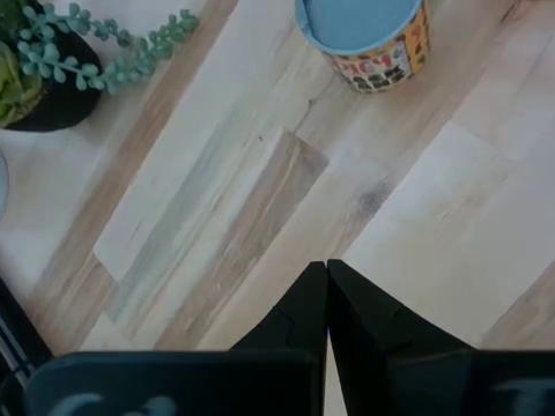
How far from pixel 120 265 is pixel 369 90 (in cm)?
24.0

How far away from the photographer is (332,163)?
9.49 inches

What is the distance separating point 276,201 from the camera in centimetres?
25.7

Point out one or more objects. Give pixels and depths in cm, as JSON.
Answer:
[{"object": "orange-labelled can", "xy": [365, 41], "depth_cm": 17.7}]

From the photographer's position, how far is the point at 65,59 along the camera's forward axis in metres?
0.280

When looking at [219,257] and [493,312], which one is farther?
[219,257]

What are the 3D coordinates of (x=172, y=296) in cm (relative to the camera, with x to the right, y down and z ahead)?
(-8.1, 6.9, 29.2)

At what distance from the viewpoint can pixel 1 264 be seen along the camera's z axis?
389mm

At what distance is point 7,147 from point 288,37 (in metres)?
0.321

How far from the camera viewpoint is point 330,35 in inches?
7.28

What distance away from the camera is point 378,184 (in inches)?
8.96

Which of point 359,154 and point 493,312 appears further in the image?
point 359,154

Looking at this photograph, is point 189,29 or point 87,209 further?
point 87,209

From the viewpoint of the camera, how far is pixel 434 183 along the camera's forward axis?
0.214 meters

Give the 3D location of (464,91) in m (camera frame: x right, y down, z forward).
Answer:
(0.106, -0.066, 0.209)

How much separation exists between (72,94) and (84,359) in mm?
318

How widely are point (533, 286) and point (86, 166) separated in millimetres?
350

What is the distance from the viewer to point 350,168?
236mm
